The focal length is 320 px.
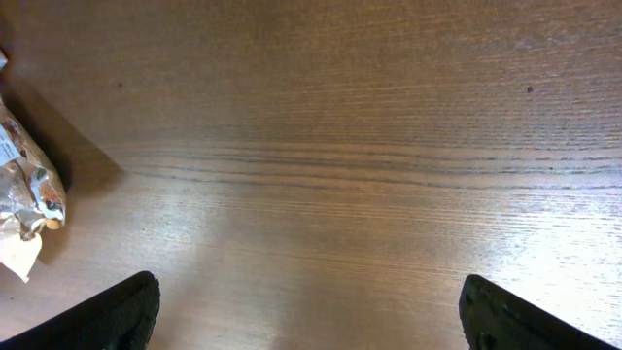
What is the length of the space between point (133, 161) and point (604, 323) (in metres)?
0.394

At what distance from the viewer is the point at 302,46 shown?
0.683ft

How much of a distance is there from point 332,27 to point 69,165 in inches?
11.87

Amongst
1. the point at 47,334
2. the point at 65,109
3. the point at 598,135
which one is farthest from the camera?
the point at 65,109

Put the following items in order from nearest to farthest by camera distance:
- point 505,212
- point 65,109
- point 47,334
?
point 47,334, point 505,212, point 65,109

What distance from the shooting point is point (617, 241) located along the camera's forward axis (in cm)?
19.6

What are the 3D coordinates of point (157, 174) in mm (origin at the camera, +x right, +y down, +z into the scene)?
(-139, 0, 290)

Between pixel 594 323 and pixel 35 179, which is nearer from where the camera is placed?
pixel 594 323

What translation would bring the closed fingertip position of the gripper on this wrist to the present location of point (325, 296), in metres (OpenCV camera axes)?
(0.016, 0.076, 0.191)

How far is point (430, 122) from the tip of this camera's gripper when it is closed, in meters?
0.150

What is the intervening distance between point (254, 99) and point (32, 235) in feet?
1.022

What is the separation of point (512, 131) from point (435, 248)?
3.82 inches

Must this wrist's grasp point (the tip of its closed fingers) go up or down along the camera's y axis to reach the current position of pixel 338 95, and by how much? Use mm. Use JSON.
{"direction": "up", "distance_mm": 88}

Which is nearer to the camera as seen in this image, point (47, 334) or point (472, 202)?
point (47, 334)

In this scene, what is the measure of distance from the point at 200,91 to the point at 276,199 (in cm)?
10.4

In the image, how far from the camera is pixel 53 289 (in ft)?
1.403

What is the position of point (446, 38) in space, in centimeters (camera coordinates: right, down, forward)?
(8.0, -7.9, 18.2)

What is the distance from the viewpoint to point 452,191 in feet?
0.704

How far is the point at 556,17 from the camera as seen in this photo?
0.164m

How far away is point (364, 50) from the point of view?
198mm

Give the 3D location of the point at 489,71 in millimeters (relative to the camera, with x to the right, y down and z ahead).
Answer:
(105, -60, 182)

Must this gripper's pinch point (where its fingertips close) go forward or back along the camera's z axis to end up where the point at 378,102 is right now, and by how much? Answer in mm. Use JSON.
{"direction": "forward", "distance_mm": 112}

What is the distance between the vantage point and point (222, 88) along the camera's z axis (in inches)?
9.35

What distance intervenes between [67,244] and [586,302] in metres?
0.509

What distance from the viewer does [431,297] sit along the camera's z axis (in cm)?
25.3

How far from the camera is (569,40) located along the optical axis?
0.544 feet
